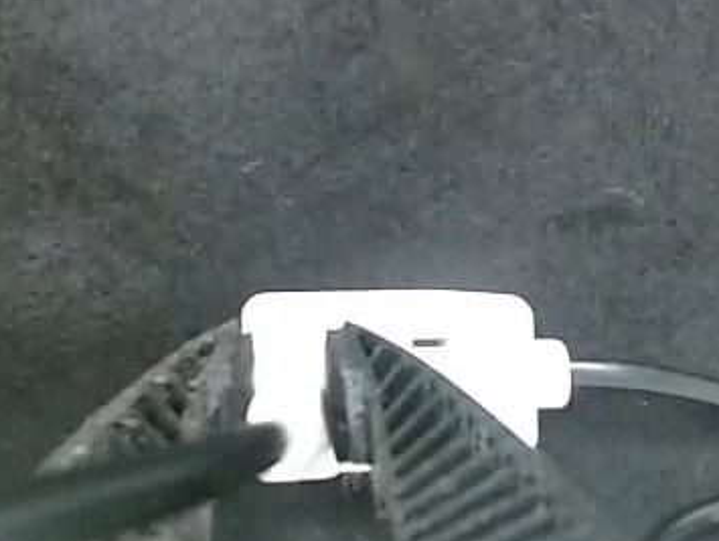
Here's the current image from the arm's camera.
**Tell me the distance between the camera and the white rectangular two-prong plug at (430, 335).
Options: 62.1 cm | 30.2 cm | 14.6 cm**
14.6 cm

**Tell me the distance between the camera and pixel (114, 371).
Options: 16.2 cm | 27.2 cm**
16.2 cm

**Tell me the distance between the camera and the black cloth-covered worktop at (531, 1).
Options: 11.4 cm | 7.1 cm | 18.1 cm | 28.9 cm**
18.1 cm

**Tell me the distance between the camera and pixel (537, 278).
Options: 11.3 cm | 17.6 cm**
17.6 cm

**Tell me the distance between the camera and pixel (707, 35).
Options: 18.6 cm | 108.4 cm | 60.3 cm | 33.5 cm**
18.6 cm

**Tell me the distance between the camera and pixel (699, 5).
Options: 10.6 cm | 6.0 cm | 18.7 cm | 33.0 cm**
18.7 cm

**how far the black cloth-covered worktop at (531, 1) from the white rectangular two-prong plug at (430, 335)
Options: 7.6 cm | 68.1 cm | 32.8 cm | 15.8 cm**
7.6 cm

